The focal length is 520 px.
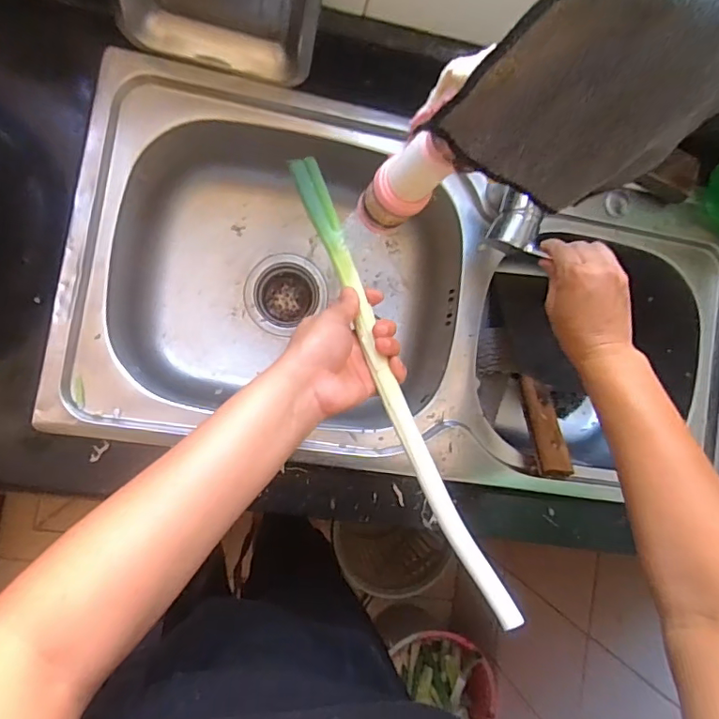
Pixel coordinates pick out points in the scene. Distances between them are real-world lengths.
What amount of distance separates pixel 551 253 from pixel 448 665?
1025 millimetres

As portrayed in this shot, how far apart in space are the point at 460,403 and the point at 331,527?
600 mm

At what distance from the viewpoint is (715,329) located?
0.652 metres

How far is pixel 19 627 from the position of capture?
0.825 ft

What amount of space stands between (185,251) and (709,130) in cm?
65.7

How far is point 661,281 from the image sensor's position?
2.271 feet

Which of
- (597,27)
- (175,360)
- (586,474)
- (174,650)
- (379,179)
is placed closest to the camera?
(597,27)

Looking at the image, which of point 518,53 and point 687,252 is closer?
point 518,53

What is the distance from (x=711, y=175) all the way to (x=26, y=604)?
78.7 centimetres

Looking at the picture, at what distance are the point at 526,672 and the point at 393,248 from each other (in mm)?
848

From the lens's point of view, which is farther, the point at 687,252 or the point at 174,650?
the point at 687,252

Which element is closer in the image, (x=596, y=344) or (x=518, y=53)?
(x=518, y=53)

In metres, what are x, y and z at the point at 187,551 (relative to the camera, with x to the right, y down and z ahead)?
(-0.103, 0.114, 0.312)

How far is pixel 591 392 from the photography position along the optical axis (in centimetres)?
45.9

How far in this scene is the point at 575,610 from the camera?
924 millimetres

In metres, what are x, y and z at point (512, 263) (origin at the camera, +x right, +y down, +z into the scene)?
(0.202, -0.128, 0.697)

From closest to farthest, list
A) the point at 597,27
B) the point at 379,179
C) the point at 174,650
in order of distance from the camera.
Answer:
the point at 597,27
the point at 379,179
the point at 174,650

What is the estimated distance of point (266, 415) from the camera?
1.161 ft

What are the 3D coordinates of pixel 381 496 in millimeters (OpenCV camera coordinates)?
(23, 144, 561)

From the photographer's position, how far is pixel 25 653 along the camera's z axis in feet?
0.807

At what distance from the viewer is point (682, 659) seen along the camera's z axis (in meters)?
0.341

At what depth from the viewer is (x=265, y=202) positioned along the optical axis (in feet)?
2.258

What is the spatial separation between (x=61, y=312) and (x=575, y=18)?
0.482m
